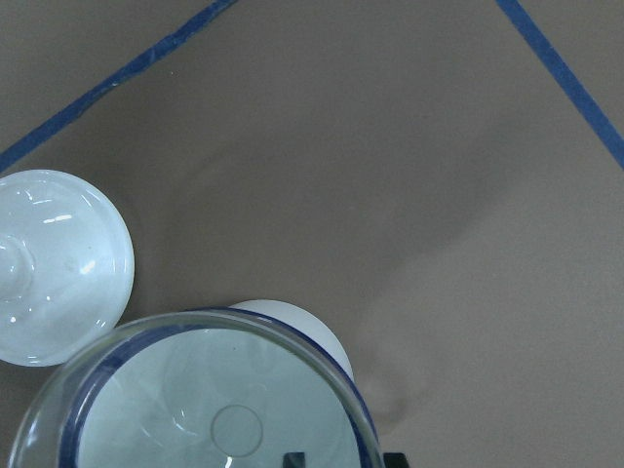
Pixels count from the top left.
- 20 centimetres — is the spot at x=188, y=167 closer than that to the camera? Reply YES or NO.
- NO
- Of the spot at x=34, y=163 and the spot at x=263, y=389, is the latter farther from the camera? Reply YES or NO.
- NO
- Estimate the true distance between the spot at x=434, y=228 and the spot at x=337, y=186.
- About 5.7 centimetres, straight-line.
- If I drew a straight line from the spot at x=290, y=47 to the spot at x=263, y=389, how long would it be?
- Somewhere around 18.2 centimetres.
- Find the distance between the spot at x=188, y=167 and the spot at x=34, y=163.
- It comes to 9.1 centimetres.
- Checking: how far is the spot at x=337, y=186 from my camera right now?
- Maybe 24.8 centimetres.
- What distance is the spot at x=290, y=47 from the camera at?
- Around 25.3 centimetres.
